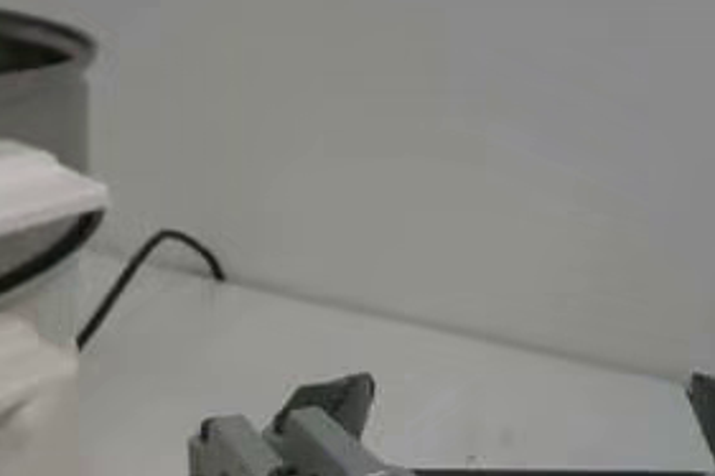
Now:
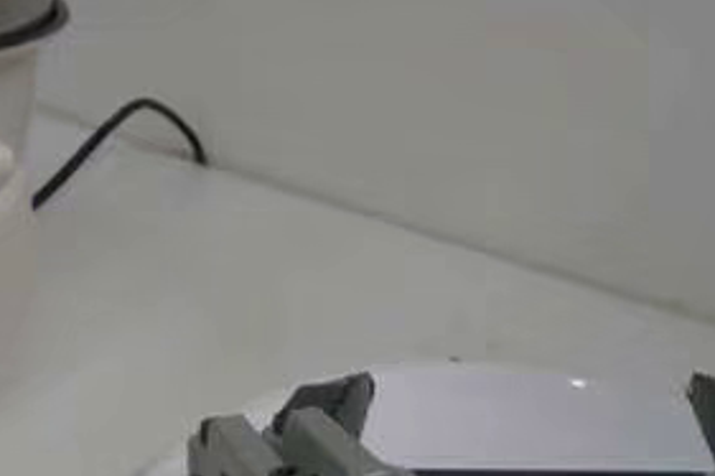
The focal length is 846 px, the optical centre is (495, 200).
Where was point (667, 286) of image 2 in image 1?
[667, 354]
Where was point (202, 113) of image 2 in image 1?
[218, 236]
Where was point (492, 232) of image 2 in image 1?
[498, 319]
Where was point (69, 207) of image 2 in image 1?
[111, 337]
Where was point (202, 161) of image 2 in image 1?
[220, 278]
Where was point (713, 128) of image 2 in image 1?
[693, 207]
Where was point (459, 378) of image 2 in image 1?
out of view
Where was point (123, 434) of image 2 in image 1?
out of view
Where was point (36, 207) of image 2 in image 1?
[83, 346]
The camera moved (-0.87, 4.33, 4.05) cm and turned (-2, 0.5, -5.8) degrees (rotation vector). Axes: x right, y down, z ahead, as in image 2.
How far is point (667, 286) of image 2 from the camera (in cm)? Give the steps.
Match in image 1: (667, 354)
Lens distortion: small
Corrected for the turn = (667, 354) rotated by (2, -0.5, 5.8) degrees = (644, 340)
Shift in y = 340 - 286 = 54 px
Pixels from centre = 340 - 200 = 140 px
Depth = (focal length * move down - pixels from centre * move ahead) / shift = (846 * 4.33 - 140 * 4.05) / 54 = (3663.18 - 567) / 54 = 3096.18 / 54 = 57.3 cm
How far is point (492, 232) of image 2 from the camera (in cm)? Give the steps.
Match in image 1: (498, 319)
Lens distortion: small
Corrected for the turn = (498, 319) rotated by (2, -0.5, 5.8) degrees = (480, 288)
Shift in y = 288 - 232 = 56 px
Pixels from centre = 288 - 200 = 88 px
Depth = (focal length * move down - pixels from centre * move ahead) / shift = (846 * 4.33 - 88 * 4.05) / 56 = (3663.18 - 356.4) / 56 = 3306.78 / 56 = 59.0 cm
